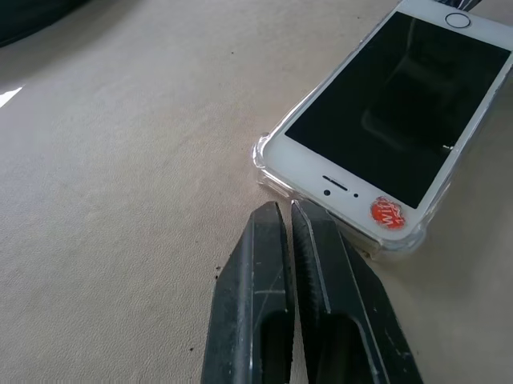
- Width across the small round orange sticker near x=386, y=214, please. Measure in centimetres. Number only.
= 1.1
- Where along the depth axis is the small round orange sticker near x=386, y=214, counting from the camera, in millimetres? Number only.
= 94
